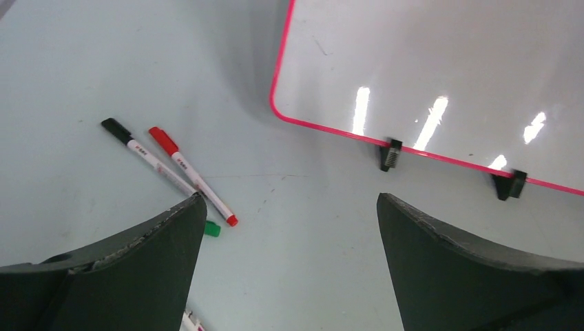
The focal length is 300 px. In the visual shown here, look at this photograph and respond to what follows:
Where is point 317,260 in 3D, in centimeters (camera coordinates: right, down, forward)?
(2.3, 9.1, 28.4)

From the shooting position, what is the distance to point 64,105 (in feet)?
1.076

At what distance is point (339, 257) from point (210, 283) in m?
0.122

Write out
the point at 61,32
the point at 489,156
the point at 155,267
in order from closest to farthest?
the point at 155,267, the point at 489,156, the point at 61,32

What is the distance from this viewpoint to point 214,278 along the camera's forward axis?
0.858 feet

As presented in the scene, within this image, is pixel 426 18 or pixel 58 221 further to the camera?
pixel 426 18

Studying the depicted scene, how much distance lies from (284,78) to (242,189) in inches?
5.14

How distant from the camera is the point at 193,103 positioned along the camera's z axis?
0.359 metres

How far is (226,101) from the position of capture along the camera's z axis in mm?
368

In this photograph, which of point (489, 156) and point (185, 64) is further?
point (185, 64)

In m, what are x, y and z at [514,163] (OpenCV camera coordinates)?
(0.255, -0.002, 0.341)

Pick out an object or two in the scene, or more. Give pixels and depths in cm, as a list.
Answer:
- bench [89,63]: 36.5 cm

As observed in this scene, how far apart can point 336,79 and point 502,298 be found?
0.293m

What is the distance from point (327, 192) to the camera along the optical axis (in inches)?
12.79

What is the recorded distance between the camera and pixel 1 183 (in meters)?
0.274

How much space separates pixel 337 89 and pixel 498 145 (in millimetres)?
197

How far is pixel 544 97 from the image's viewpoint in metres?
0.321

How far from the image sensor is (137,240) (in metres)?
0.090
